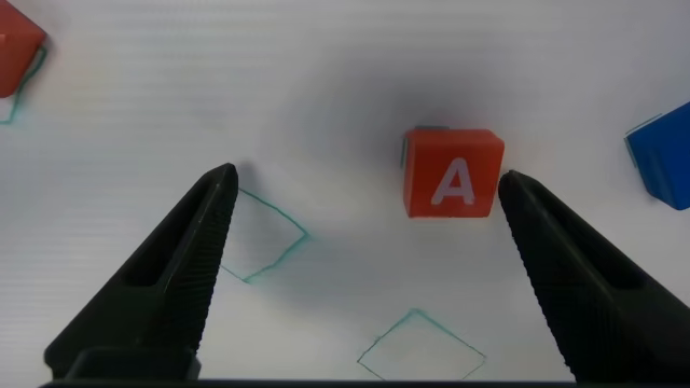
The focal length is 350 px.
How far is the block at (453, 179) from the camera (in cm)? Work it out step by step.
True size ≈ 3.1 cm
Opposite edges: (453, 129), (453, 217)
Apparent size = 217 - 129 = 88 px
Depth = focal length × true size / apparent size = 350 × 3.1 / 88 = 12.3 cm
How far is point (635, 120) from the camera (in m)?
0.12
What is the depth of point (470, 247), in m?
0.15
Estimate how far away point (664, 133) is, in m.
0.12
